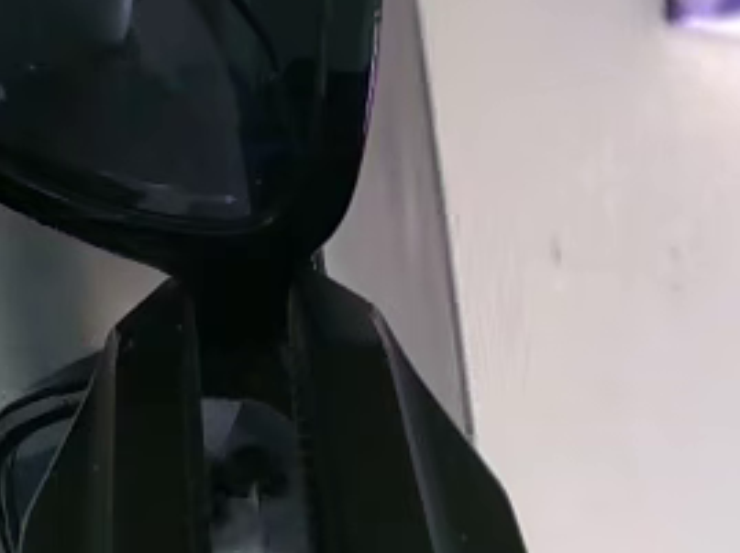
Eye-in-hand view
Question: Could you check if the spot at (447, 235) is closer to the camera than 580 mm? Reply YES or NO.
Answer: YES

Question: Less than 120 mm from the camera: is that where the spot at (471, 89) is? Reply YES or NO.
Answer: NO

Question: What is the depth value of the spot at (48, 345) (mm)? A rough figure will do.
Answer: 212

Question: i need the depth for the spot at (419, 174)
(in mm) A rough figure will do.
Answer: 263

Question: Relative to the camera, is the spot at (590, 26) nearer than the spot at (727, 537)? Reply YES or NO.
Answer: YES

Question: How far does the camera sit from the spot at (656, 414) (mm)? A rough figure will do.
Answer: 316

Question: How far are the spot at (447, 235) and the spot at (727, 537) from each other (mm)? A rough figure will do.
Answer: 138

